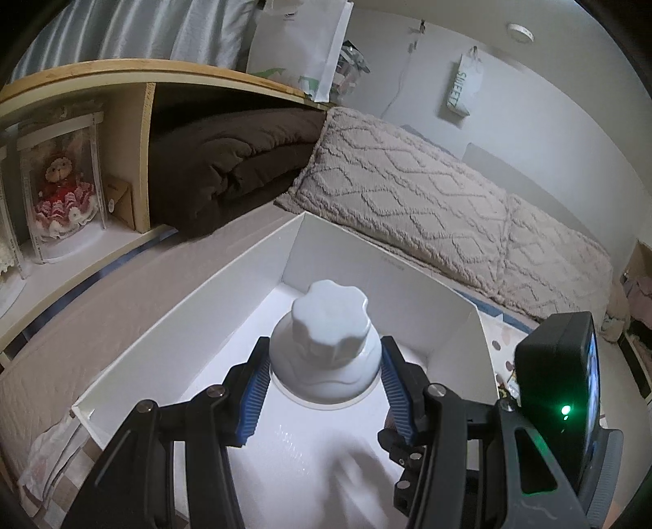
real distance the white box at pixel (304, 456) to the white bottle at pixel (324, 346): 17.8 centimeters
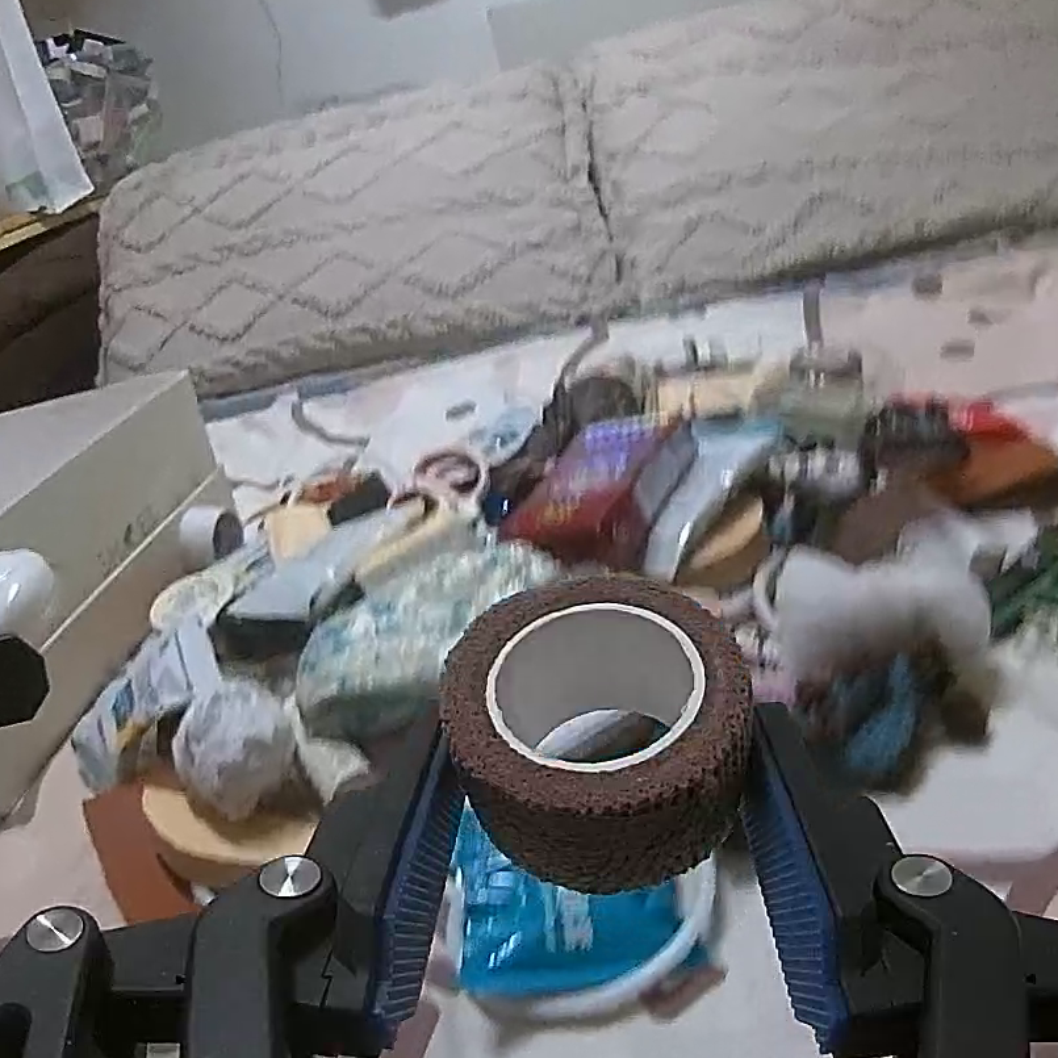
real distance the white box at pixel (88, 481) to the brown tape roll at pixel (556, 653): 40.5 centimeters
